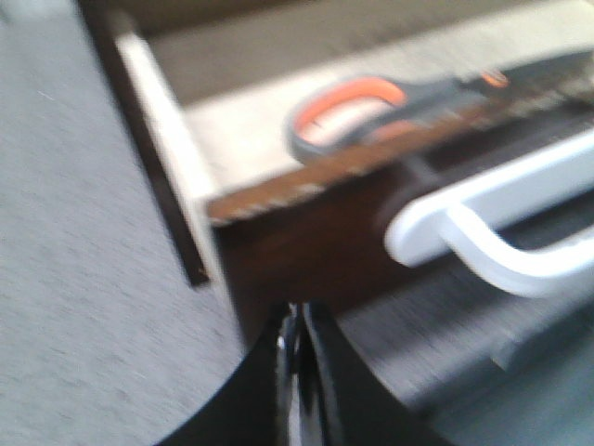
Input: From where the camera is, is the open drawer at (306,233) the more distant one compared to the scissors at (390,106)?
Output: No.
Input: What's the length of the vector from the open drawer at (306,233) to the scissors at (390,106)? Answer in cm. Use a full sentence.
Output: The 3D distance between the open drawer at (306,233) and the scissors at (390,106) comes to 16.9 centimeters.
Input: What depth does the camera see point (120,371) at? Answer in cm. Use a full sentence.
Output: The range from the camera to point (120,371) is 28.2 centimeters.
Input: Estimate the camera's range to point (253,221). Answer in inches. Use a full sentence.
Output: Looking through the camera, point (253,221) is about 4.7 inches away.
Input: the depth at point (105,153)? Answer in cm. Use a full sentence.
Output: Point (105,153) has a depth from the camera of 42.3 centimeters.
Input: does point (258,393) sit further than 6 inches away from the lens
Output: No.
